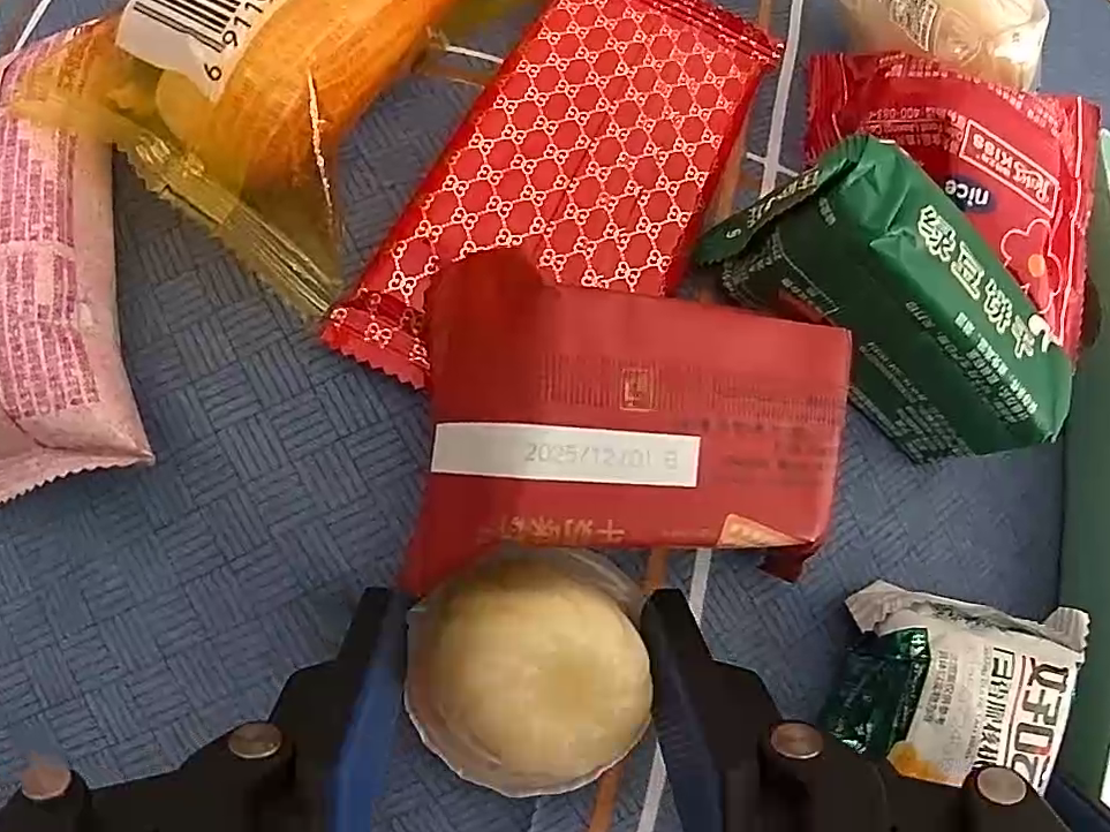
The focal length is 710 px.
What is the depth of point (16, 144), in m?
0.096
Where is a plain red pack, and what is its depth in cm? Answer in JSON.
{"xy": [635, 443], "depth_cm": 10.7}
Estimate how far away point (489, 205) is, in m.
0.132
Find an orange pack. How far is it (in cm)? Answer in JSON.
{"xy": [300, 37], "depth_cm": 9.5}
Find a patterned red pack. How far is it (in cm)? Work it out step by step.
Position in the image: (578, 152)
Endpoints: (454, 131), (681, 274)
Span in pixels = √((681 - 454)² + (274 - 131)²) = 268 px
True span ≈ 5.4 cm
Depth = focal length · true span / span in pixels = 710 · 5.4 / 268 = 14.3 cm
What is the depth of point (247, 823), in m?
0.064
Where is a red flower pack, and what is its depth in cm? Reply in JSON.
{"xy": [1005, 176], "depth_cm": 11.6}
